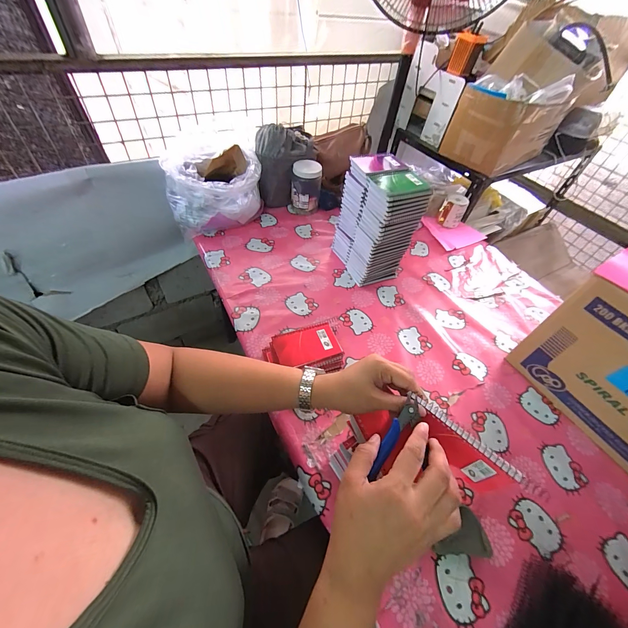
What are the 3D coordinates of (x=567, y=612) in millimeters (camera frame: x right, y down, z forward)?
(363, 426, 424)

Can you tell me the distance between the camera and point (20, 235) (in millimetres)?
828

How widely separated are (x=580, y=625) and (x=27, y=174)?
1.43 m

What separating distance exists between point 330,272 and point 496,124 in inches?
26.54

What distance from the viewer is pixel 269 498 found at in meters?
1.07

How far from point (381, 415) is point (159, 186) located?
937 mm

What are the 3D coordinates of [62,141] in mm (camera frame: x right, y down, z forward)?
(-724, -495, 852)

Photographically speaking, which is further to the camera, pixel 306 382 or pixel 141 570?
pixel 306 382

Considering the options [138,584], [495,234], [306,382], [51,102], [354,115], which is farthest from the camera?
[495,234]

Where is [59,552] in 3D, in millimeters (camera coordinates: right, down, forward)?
(-157, 147, 183)

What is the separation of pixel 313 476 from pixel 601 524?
1.688ft

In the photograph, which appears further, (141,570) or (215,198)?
(215,198)

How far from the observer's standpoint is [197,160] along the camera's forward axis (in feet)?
3.08

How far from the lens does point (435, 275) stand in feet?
3.02

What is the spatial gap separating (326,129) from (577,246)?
1.42 m

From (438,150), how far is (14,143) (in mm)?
1290

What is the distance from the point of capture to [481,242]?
1.04 meters

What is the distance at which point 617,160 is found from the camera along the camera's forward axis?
4.338 ft

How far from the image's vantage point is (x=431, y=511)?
0.26m

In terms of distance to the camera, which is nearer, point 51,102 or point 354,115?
point 51,102

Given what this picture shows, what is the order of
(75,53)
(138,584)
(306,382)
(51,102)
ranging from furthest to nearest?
(51,102) > (75,53) > (306,382) > (138,584)

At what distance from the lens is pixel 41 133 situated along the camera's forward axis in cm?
78.4

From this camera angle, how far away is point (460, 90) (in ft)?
3.31
